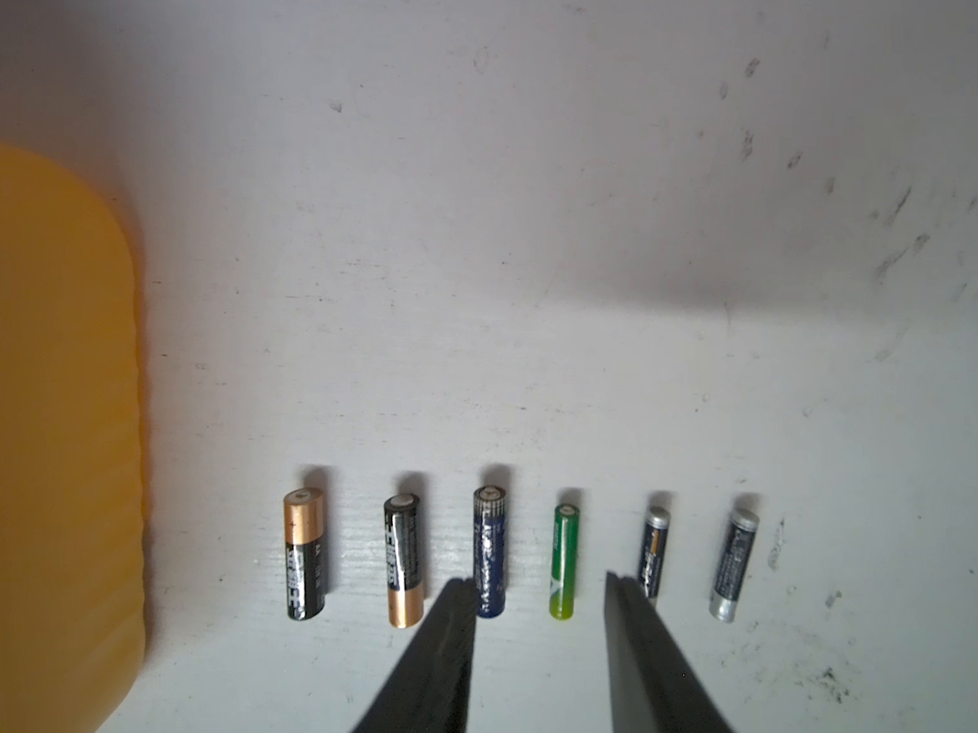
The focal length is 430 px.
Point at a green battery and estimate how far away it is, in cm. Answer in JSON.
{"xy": [566, 513], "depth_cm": 17.1}
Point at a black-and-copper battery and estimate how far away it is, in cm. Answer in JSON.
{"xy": [306, 499], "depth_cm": 17.1}
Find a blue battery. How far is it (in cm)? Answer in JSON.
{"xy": [490, 497], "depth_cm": 16.9}
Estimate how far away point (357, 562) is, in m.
0.184
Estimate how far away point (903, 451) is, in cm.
17.1
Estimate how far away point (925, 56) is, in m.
0.151
